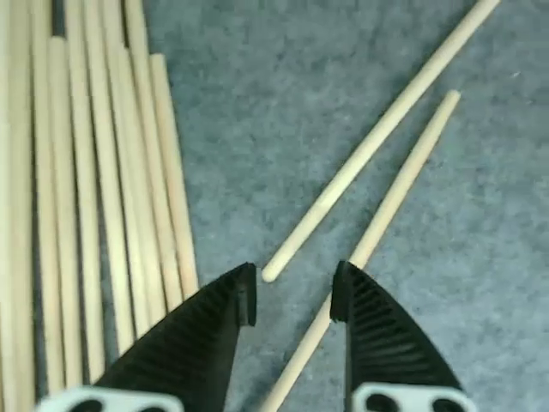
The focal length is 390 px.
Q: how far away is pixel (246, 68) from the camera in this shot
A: ~134 mm
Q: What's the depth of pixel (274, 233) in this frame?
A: ~144 mm
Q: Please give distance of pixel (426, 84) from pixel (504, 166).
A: ~43 mm
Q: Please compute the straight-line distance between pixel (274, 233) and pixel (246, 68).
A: ~59 mm
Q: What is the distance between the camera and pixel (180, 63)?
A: ~133 mm
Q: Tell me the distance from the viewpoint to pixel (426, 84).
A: ~134 mm
